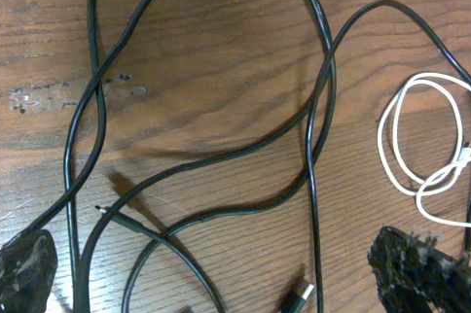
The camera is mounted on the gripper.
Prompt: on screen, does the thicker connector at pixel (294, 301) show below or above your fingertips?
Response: Below

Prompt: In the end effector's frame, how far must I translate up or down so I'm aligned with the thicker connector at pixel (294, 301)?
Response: 13.2 centimeters down

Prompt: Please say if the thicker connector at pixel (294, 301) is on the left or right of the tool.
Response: Right

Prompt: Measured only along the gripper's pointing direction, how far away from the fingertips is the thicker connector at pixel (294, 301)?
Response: 9.4 centimeters

